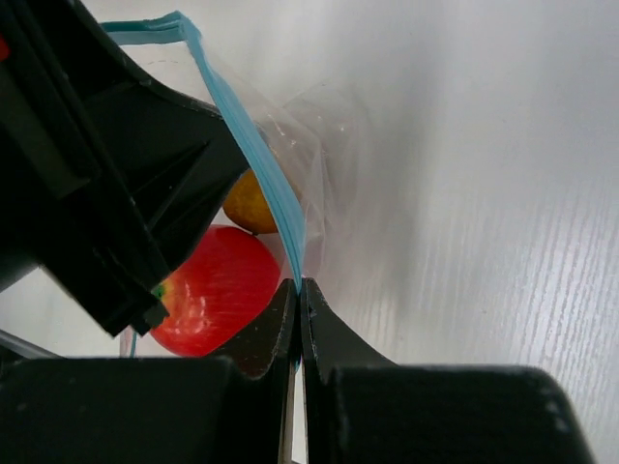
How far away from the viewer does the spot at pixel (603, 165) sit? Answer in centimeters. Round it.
19 centimeters.
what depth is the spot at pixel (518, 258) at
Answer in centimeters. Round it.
20 centimeters.
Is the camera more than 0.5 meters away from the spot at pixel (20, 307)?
No.
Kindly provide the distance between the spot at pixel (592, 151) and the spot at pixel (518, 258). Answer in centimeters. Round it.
6 centimeters.
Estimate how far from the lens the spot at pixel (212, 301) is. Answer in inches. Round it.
8 inches.
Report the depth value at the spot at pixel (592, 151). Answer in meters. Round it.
0.19 meters.
